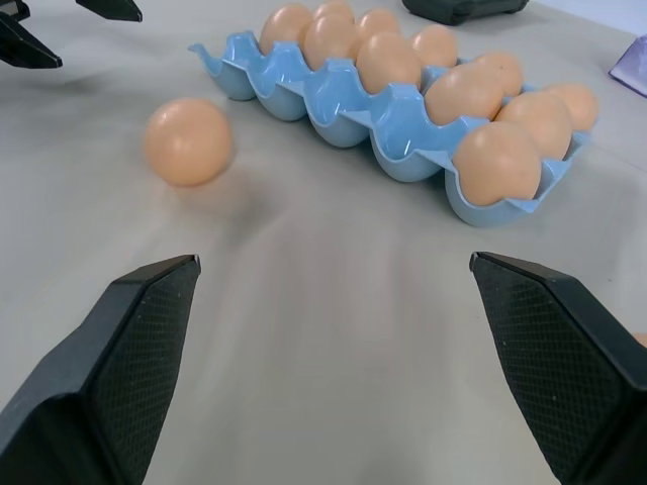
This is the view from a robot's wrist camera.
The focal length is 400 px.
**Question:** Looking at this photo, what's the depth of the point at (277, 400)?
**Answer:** approx. 13.0 centimetres

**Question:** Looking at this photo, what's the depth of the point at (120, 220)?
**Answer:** approx. 19.1 centimetres

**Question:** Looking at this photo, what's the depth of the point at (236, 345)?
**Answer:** approx. 14.4 centimetres

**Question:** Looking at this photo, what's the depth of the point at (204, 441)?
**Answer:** approx. 11.7 centimetres

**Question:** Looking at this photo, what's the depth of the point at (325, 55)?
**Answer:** approx. 27.1 centimetres

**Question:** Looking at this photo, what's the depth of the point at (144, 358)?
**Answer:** approx. 6.9 centimetres

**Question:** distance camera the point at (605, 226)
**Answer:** approx. 21.2 centimetres

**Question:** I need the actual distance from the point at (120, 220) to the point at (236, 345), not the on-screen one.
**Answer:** approx. 9.3 centimetres

